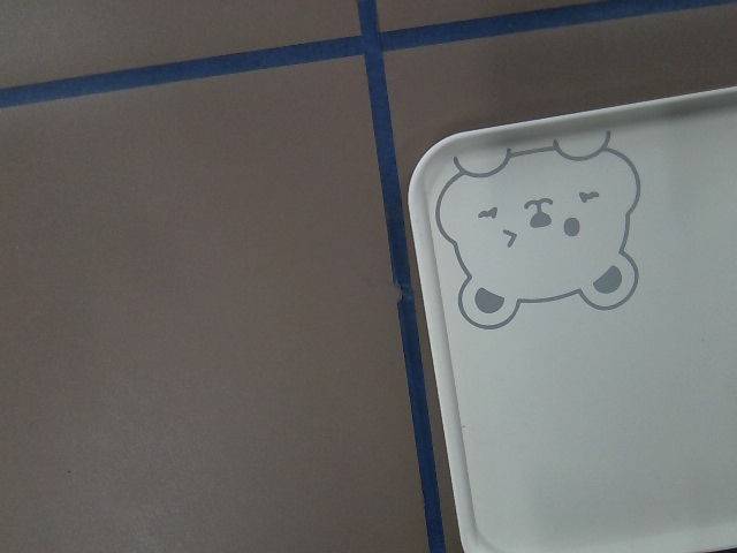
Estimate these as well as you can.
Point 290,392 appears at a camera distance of 0.314 metres.
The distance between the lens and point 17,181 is 0.296 metres.
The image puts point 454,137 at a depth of 0.285 metres.
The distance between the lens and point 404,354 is 0.311 metres.
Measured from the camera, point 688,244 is 0.299 metres away.
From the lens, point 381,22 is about 0.284 metres away.
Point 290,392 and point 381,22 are 0.211 metres apart.
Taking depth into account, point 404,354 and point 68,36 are 0.252 metres apart.
